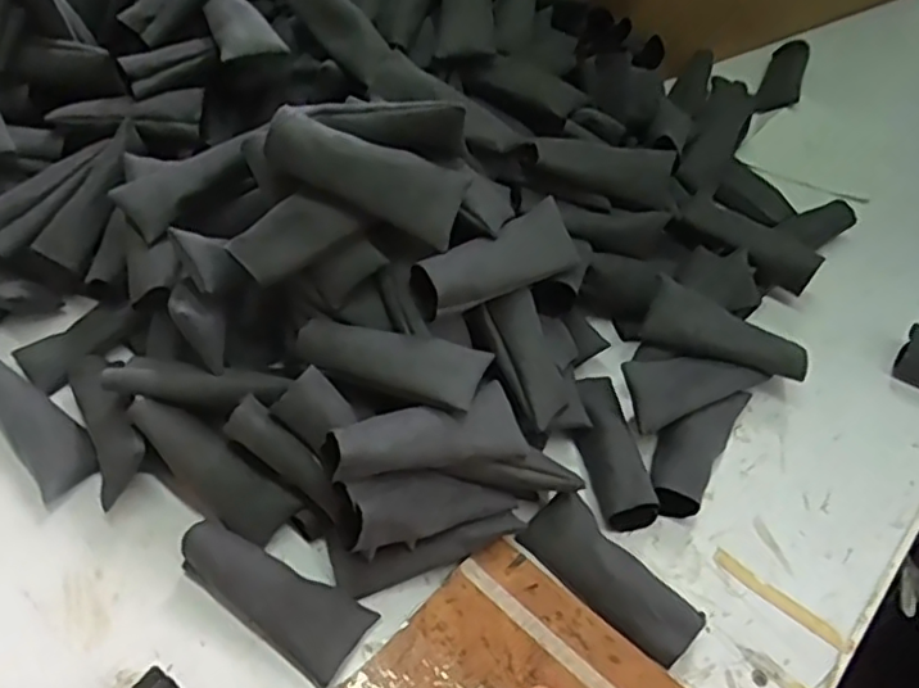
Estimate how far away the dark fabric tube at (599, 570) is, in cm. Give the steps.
Endpoints: (539, 510), (684, 652)
True size ≈ 10.8 cm
Size in pixels = √((684 − 539)² + (652 − 510)²) = 203 px
Focal length ≈ 760 px
Depth = focal length × true size / size in pixels = 760 × 10.8 / 203 = 40.4 cm
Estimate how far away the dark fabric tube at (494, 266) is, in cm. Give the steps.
Endpoints: (417, 299), (567, 231)
True size ≈ 9.3 cm
Size in pixels = √((567 − 417)² + (299 − 231)²) = 165 px
Depth = focal length × true size / size in pixels = 760 × 9.3 / 165 = 42.8 cm
